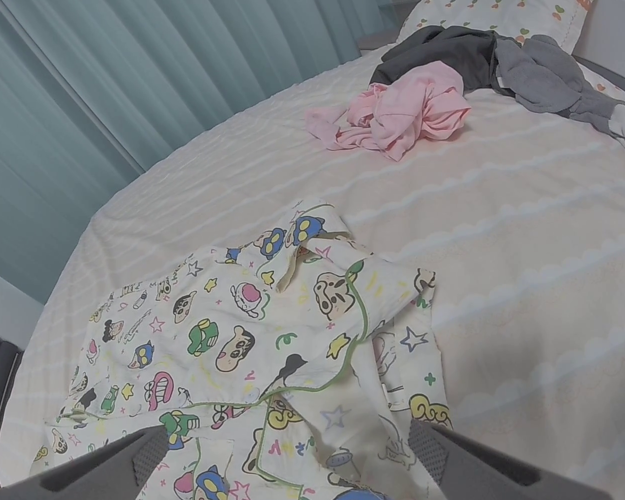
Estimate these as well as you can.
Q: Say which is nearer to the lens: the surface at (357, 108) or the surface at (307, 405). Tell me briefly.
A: The surface at (307, 405) sits closer.
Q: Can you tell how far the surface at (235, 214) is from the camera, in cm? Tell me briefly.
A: Roughly 44.1 cm.
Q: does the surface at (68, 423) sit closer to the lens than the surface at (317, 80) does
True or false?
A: true
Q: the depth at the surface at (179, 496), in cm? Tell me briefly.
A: It's 15.1 cm away.
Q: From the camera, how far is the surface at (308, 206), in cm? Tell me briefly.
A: The surface at (308, 206) sits about 29.3 cm away.
